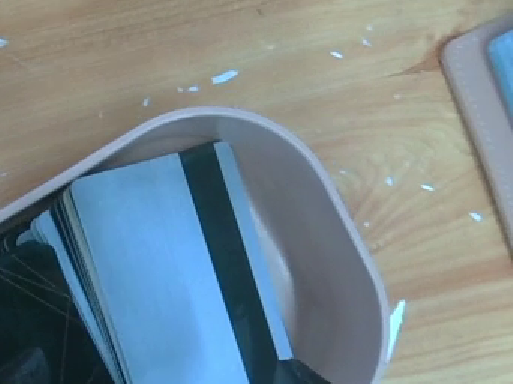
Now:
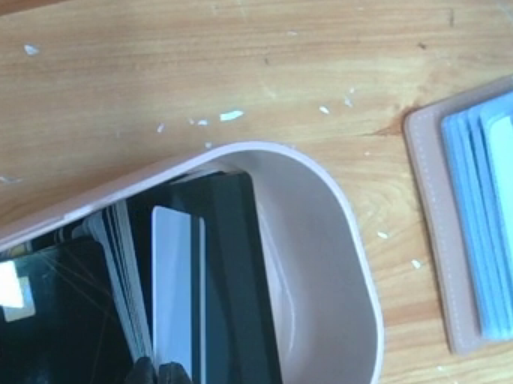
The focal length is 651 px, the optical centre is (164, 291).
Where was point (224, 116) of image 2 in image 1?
[216, 79]
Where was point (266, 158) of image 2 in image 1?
[237, 116]
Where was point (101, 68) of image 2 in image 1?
[75, 48]
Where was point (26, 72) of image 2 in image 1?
out of view
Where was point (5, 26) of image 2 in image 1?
out of view
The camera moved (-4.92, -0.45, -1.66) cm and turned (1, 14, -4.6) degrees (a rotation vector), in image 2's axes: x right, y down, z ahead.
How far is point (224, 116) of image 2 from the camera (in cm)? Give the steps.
Match in image 1: (216, 79)
Lens distortion: small
Without the rotation = (216, 79) rotated by (-1, -14, 4.6) degrees = (73, 88)
Parallax in x = 73 - 224 = -151 px
Pixels from centre = 73 - 164 = -91 px
Depth = (focal length * move right - pixels from centre * move ahead) / parallax = (651 * (-4.92) - (-91) * (-1.66)) / (-151) = (-3202.92 - 151.06) / (-151) = -3353.98 / (-151) = 22.2 cm
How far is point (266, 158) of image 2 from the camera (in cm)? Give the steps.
Match in image 1: (237, 116)
Lens distortion: small
Without the rotation = (237, 116) rotated by (-1, -14, 4.6) degrees = (91, 128)
Parallax in x = 91 - 266 = -175 px
Pixels from centre = 91 - 164 = -73 px
Depth = (focal length * move right - pixels from centre * move ahead) / parallax = (651 * (-4.92) - (-73) * (-1.66)) / (-175) = (-3202.92 - 121.18) / (-175) = -3324.1 / (-175) = 19.0 cm
